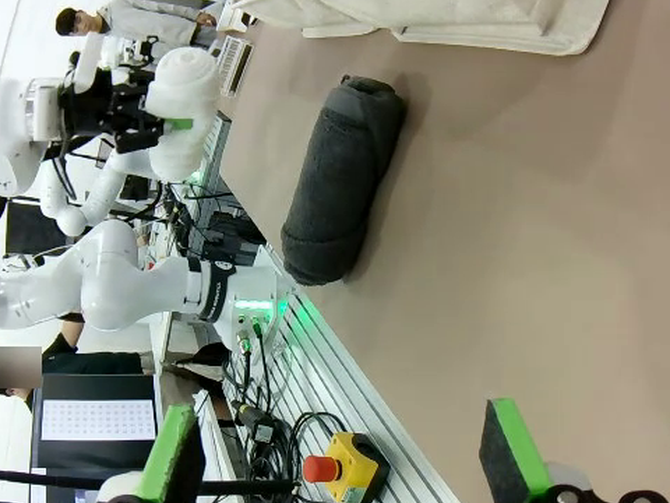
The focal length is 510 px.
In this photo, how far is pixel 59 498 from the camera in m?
1.08

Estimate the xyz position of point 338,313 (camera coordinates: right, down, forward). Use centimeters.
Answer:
(0.4, 6.5, 53.4)

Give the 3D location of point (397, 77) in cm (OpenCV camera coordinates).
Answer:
(6.5, -18.7, 52.1)

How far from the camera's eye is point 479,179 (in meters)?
0.38

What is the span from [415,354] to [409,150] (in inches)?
7.60

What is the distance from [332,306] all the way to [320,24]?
373mm

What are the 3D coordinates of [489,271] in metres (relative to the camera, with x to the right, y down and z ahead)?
(0.111, 0.014, 0.355)

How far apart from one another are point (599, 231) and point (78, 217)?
1877 mm

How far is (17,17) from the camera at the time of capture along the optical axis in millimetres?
3573

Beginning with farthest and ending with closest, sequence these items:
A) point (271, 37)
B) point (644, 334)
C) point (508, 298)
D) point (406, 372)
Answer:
point (271, 37), point (406, 372), point (508, 298), point (644, 334)

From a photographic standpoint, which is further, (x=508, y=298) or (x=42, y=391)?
(x=42, y=391)

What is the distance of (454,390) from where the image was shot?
361mm

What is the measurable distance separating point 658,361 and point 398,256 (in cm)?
26.3

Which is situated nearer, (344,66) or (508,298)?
(508,298)

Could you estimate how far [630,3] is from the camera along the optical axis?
10.65 inches

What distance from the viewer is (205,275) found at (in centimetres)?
99.1

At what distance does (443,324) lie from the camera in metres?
0.39

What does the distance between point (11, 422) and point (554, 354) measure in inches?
137.67

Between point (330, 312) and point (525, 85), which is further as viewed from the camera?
point (330, 312)

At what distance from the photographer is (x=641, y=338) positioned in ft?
0.78

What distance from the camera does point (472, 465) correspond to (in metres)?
0.33

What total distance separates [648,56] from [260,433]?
0.92m

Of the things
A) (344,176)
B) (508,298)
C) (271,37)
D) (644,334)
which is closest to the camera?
(644,334)
